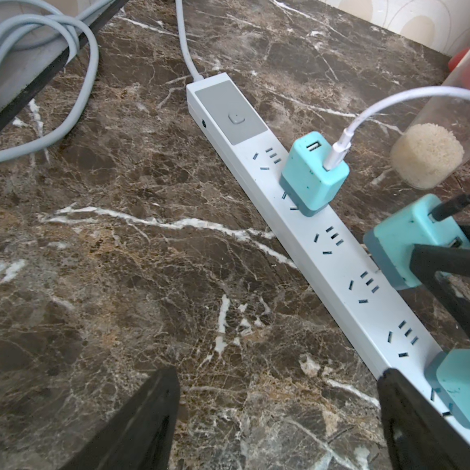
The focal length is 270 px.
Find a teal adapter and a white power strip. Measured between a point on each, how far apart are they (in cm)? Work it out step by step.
Teal adapter: at (409, 227), depth ≈ 14.9 cm
White power strip: at (390, 338), depth ≈ 19.0 cm
Gap in the image plane ≈ 7.3 cm
Depth gap = 19.0 − 14.9 = 4.1 cm
Total distance = √(gap in the image plane² + depth gap²) = √(7.3² + 4.1²) = 8.4 cm
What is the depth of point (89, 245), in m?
0.205
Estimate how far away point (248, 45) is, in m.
0.337
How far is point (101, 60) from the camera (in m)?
0.279
